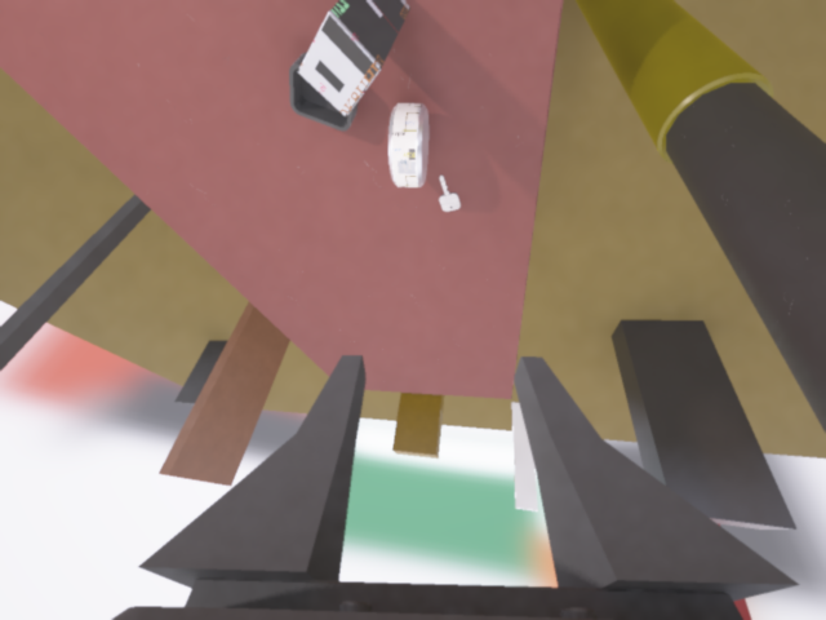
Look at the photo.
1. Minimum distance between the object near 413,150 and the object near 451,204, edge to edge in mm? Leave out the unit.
35
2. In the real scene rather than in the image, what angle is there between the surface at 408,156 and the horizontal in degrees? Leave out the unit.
17
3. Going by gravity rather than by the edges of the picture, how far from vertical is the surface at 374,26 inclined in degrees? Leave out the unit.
0
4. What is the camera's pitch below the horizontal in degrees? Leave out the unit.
33
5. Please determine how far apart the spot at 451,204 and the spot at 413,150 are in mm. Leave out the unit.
151
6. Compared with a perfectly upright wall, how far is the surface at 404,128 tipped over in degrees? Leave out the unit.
37
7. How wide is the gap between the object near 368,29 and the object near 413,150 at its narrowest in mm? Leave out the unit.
40
